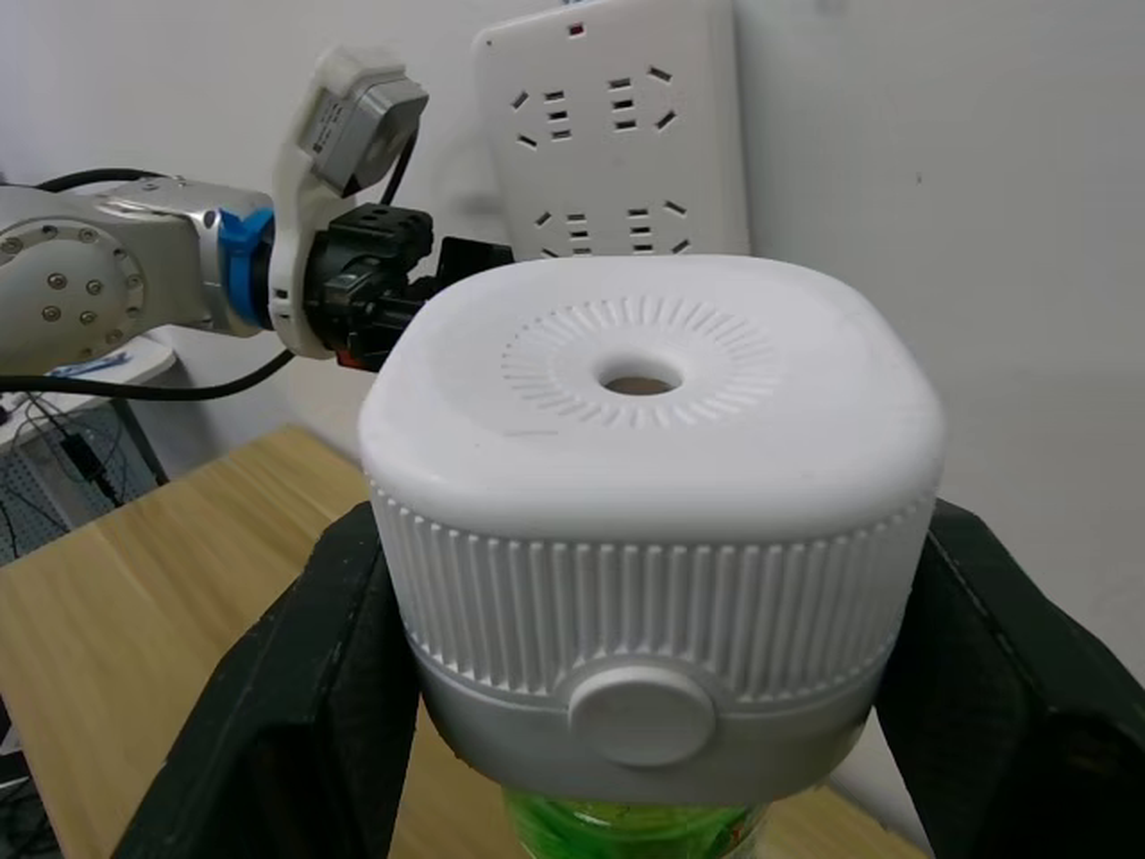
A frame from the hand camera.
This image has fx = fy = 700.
> If you crop this photo a little at a time from the top edge, which of the bottle at 555,827 or the white cap at 653,586 gets cut off first?
The white cap.
> Which is nearer to bumping into the top border of the picture: the bottle at 555,827 or the white cap at 653,586?
The white cap.
